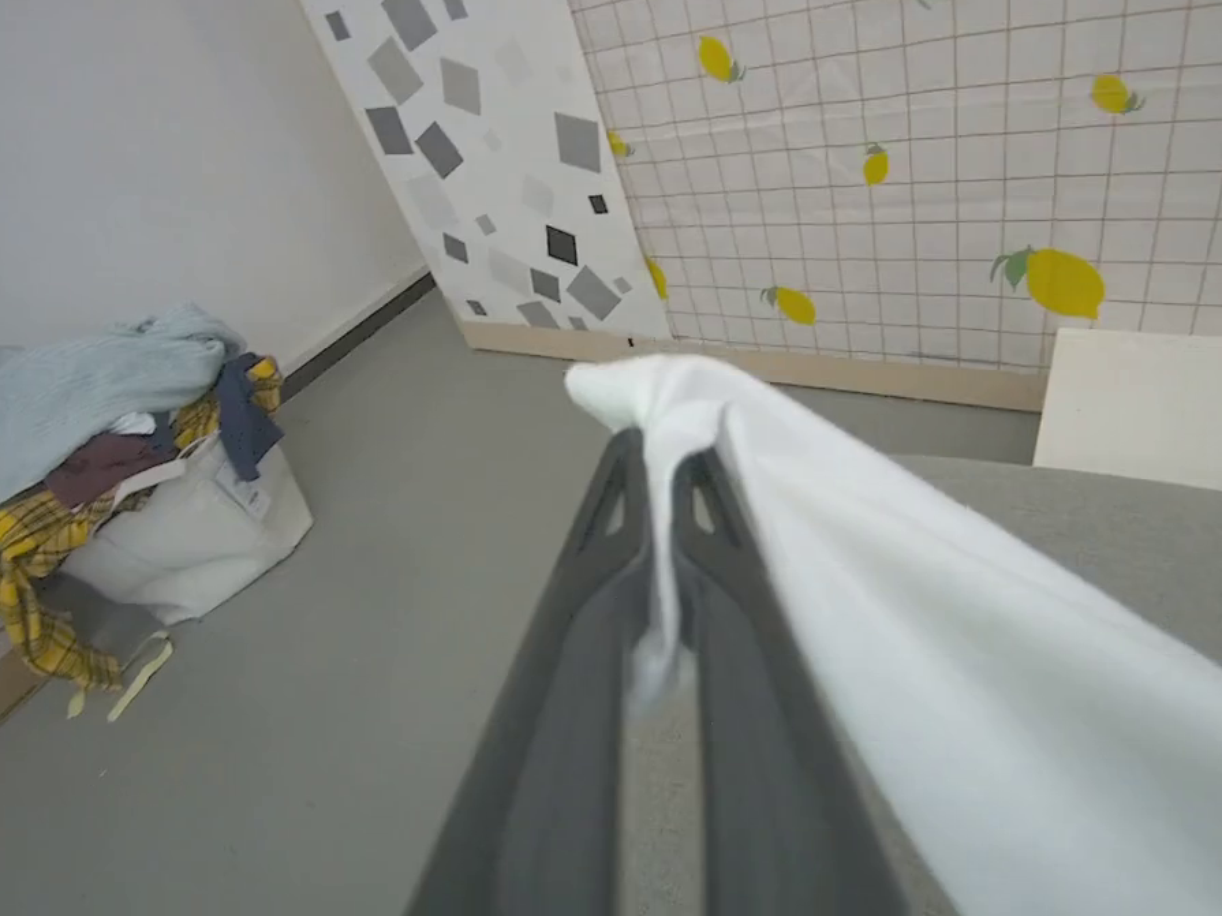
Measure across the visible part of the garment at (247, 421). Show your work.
True size ~ 16.7 cm
Edges: (232, 359), (258, 461)
Size in the image = sqrt((258 - 232)**2 + (461 - 359)**2) = 105 px
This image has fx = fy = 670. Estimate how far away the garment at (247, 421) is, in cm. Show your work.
Distance = focal length * true size / size in the image = 670 * 16.7 / 105 = 106.6 cm
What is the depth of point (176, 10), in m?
1.269
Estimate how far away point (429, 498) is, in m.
1.159
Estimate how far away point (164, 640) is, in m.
1.065
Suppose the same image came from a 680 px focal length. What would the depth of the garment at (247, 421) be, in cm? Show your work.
Distance = focal length * true size / size in the image = 680 * 16.7 / 105 = 108.2 cm
